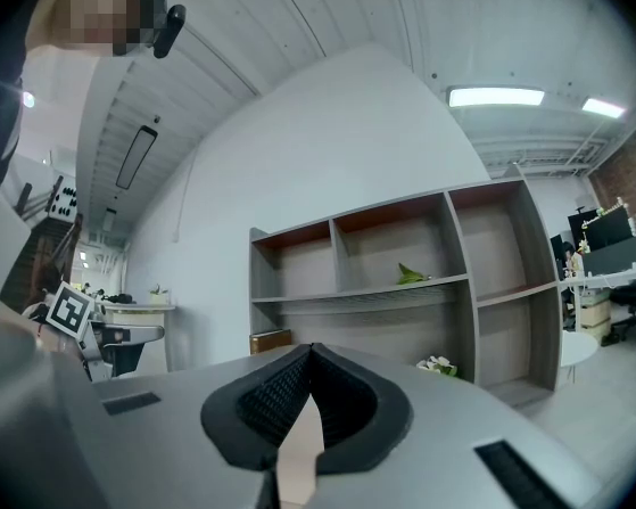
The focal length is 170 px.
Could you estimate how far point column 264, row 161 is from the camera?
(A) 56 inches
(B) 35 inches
B

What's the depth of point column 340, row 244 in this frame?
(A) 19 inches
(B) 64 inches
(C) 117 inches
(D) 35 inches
A

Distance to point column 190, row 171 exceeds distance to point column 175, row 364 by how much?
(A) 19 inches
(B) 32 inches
A

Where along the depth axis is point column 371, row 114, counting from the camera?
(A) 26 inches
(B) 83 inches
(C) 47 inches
A

